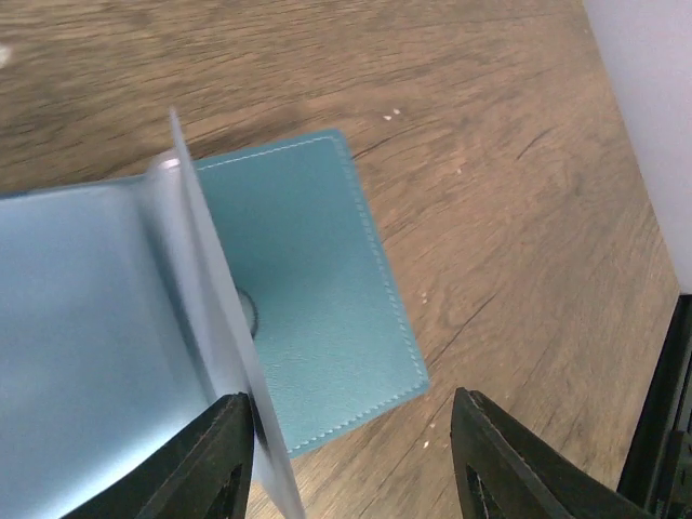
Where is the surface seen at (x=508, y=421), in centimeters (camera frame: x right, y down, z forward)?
(2.8, 2.8, 7.5)

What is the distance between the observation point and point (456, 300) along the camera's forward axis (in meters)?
0.225

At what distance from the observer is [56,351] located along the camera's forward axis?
111mm

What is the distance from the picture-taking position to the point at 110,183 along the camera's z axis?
12.5 cm

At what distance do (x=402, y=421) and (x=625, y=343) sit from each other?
270 mm

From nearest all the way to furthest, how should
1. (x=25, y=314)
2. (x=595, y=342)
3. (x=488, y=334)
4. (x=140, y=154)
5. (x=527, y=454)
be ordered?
1. (x=527, y=454)
2. (x=25, y=314)
3. (x=140, y=154)
4. (x=488, y=334)
5. (x=595, y=342)

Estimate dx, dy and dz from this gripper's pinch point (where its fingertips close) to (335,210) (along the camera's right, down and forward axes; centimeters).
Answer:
(-0.5, -5.2, 4.6)

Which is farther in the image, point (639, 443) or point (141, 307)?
point (639, 443)

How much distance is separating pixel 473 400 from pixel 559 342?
23.5 centimetres

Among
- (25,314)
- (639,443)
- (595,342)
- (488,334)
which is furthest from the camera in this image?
(639,443)

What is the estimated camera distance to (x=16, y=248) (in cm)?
11.0

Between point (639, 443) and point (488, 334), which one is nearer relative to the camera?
point (488, 334)

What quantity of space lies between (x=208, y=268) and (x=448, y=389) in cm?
14.2

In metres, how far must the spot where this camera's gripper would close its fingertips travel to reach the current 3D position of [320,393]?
0.042

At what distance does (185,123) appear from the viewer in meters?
0.146

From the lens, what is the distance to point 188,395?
12.5 cm

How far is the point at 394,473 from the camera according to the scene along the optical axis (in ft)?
0.595

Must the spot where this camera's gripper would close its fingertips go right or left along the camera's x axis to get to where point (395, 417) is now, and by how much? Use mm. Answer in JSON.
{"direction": "right", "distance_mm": 19}

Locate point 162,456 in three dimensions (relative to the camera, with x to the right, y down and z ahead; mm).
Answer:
(-29, 30, 64)

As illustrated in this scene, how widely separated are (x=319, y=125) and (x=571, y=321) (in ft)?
0.760

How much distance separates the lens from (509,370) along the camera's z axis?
245mm

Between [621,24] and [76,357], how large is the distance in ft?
1.845

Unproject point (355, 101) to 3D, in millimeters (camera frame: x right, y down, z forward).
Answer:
(2, -76, 199)

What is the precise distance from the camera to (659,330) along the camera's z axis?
0.414 metres

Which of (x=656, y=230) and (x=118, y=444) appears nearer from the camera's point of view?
(x=118, y=444)

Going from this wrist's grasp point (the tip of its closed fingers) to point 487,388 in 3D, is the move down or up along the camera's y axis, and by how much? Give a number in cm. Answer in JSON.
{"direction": "down", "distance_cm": 3.4}

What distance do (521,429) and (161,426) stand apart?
9.9 centimetres
